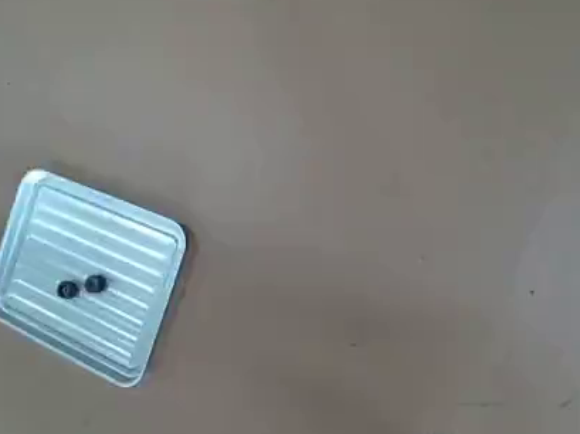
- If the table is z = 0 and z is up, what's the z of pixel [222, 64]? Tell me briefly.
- Its height is 0.0cm.
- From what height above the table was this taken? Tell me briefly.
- The camera is at 53.8cm.
